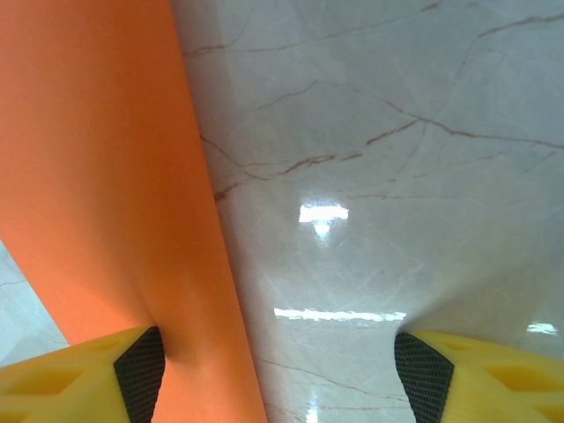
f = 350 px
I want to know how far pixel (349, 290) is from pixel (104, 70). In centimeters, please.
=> about 7.4 cm
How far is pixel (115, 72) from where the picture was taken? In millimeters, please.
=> about 69 mm
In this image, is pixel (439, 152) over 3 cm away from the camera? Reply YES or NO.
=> YES
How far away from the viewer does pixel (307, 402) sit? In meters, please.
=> about 0.117 m
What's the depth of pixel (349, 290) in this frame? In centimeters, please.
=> about 8.6 cm
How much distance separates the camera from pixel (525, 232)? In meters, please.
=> about 0.066 m
